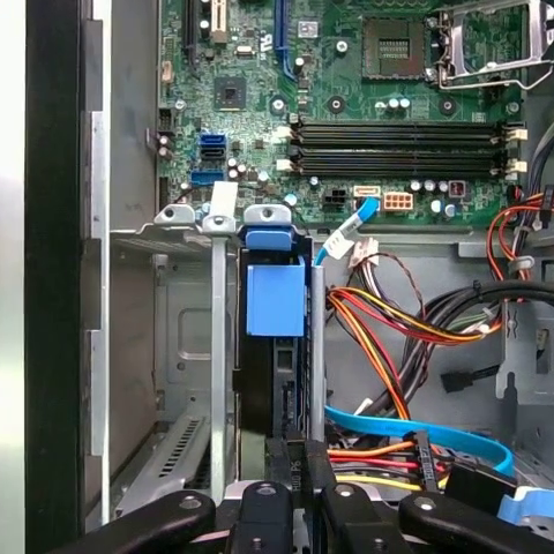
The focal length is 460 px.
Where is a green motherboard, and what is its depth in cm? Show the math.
Pixel: (351, 64)
Endpoints: (159, 111), (521, 113)
Size in the image = √((521 - 159)² + (113 - 111)²) = 362 px
Real size ≈ 24.3 cm
Depth = focal length · real size / size in the image = 460 · 24.3 / 362 = 30.9 cm
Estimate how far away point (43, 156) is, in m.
0.153
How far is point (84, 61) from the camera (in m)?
0.156
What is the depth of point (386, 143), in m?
0.302
